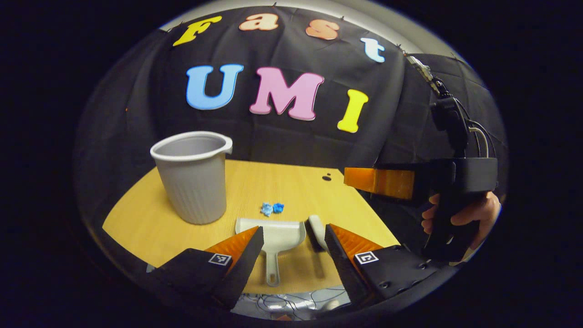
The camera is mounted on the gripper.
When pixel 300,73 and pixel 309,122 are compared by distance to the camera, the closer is pixel 300,73.
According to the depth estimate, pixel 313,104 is 22.4 in from the camera.
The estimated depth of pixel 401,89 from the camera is 21.3 in.
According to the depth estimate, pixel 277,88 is 20.4 in from the camera.
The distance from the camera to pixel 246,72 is 18.0 in.
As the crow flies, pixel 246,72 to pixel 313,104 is 13.1 in.
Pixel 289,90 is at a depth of 20.9 in.
